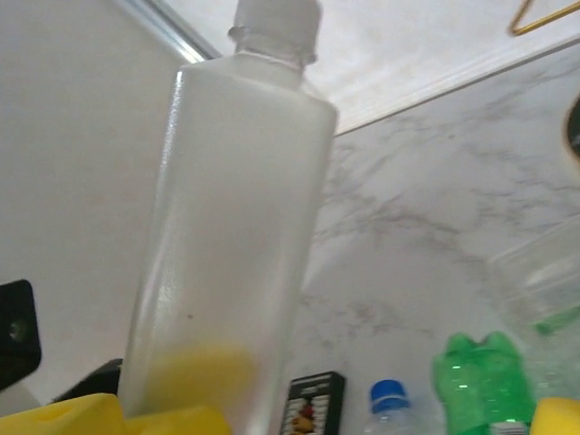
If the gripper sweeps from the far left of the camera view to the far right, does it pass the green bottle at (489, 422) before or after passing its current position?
after
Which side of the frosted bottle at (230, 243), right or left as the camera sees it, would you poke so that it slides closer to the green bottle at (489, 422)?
left
